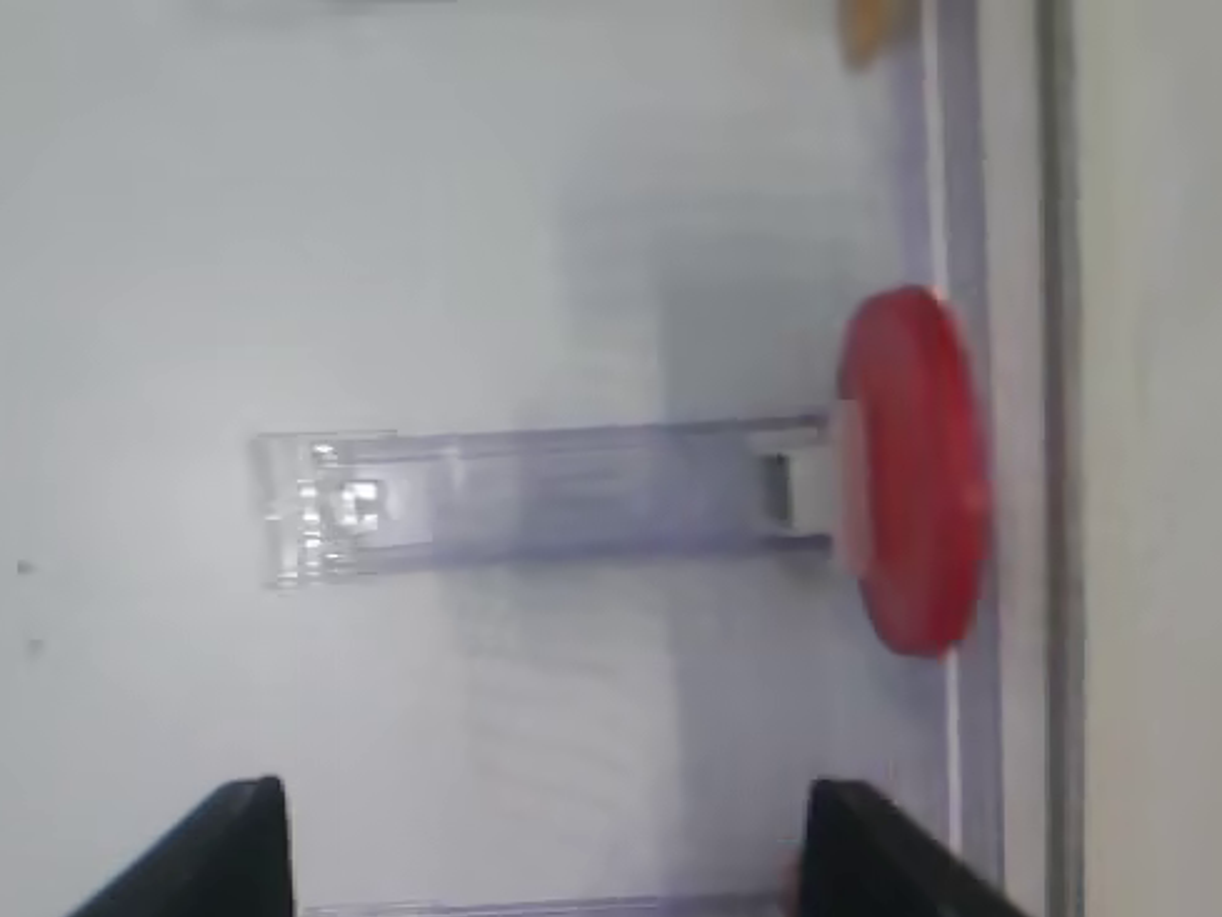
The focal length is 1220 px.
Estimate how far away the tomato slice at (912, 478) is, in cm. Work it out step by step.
Physical size ≈ 7.9 cm
Endpoints: (912, 286), (912, 655)
Apparent size = 655 - 286 = 369 px
Depth = focal length × physical size / apparent size = 1220 × 7.9 / 369 = 26.1 cm
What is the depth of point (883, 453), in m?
0.264
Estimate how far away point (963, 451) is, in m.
0.240
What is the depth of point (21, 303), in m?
0.307
